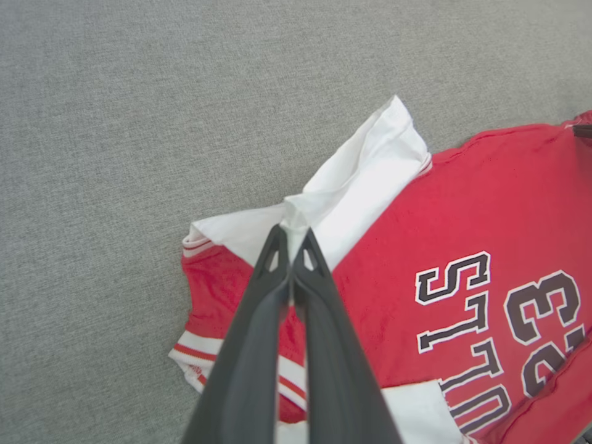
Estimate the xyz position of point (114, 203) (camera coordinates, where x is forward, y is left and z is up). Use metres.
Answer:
(0.175, 0.110, 0.011)

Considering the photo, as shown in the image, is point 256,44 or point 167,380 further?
point 256,44

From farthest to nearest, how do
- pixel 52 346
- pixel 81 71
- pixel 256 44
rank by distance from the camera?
pixel 256 44 → pixel 81 71 → pixel 52 346

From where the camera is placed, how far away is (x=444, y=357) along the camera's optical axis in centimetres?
20.9

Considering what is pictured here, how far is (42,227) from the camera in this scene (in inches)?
6.41

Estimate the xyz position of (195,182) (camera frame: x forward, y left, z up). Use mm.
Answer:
(190, 65, 25)

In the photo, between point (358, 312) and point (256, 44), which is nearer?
point (358, 312)

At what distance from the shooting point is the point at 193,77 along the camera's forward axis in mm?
209

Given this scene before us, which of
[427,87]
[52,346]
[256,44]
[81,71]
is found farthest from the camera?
[427,87]

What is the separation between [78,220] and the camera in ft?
0.553

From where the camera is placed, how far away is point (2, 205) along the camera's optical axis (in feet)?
0.525

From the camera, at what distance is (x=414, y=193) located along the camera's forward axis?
0.228m

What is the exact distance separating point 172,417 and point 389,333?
13.9 cm

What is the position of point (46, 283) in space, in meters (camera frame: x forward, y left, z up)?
(0.158, 0.139, -0.035)

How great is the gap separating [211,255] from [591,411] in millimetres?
321

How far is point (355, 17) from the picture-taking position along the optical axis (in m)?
0.270

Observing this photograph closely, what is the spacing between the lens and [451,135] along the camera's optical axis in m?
0.254

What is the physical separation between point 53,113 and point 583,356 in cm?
42.8

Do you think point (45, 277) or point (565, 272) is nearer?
point (45, 277)

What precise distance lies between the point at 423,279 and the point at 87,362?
0.214m

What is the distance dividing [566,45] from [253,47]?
0.383 m

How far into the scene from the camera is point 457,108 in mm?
265
